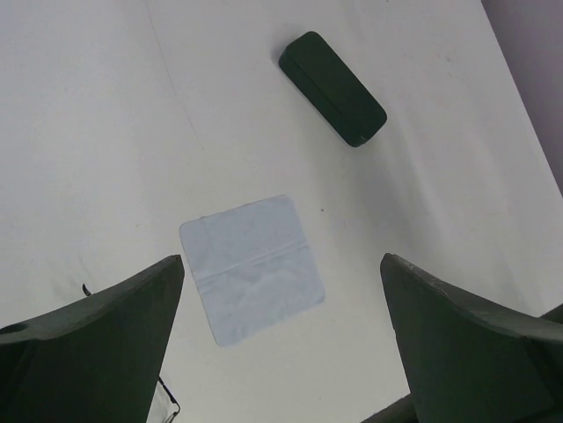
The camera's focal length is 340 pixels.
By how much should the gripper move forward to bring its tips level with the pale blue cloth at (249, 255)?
approximately 5.0 inches
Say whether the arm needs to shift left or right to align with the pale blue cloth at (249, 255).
left
